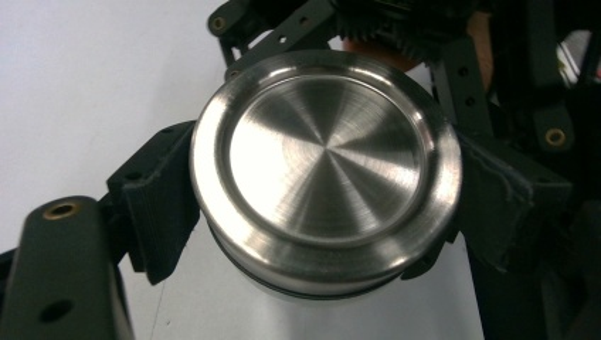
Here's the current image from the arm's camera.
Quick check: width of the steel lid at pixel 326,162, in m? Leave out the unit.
0.069
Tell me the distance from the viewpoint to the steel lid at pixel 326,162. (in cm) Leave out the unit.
8.1
